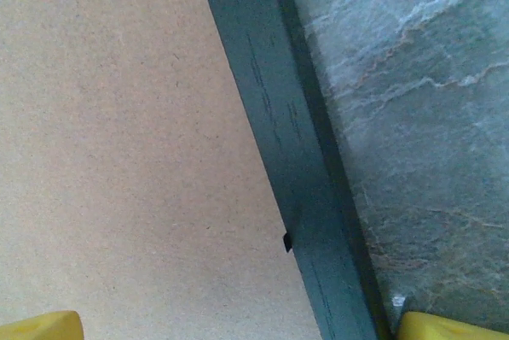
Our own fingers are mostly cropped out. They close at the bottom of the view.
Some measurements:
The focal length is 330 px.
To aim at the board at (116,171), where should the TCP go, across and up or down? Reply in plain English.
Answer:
Adjust 4.5 centimeters to the left and 3.0 centimeters up.
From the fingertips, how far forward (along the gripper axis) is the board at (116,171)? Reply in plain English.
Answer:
4.4 centimeters.
